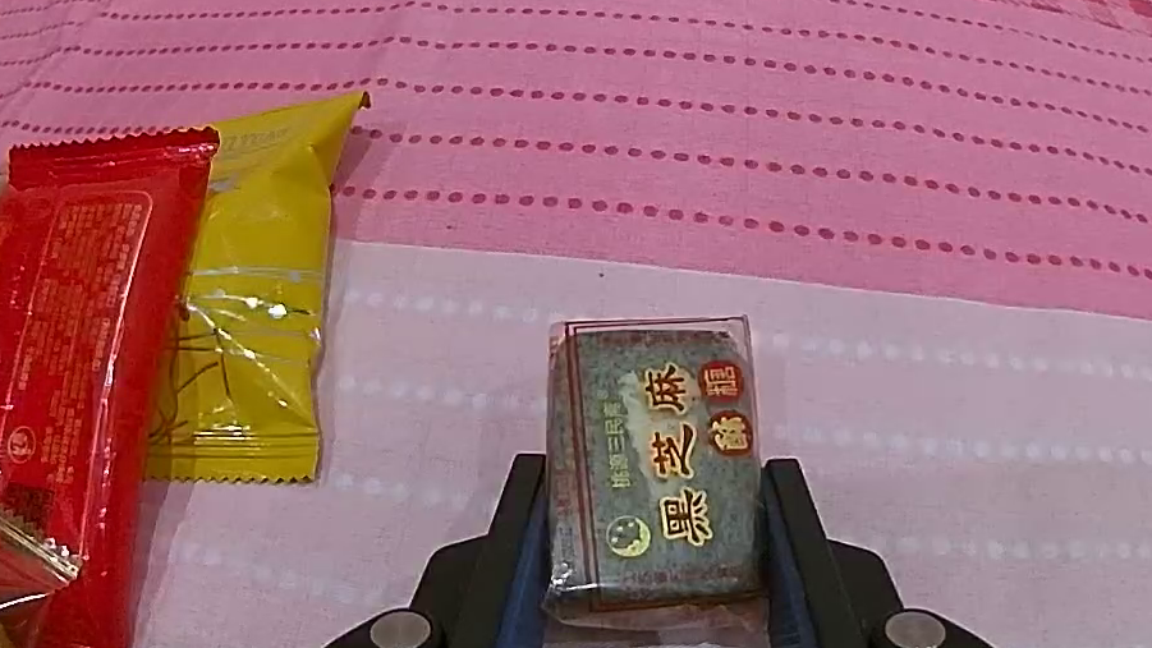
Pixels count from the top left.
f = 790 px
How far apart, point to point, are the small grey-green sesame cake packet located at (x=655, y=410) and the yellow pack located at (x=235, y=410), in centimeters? ~7.8 cm
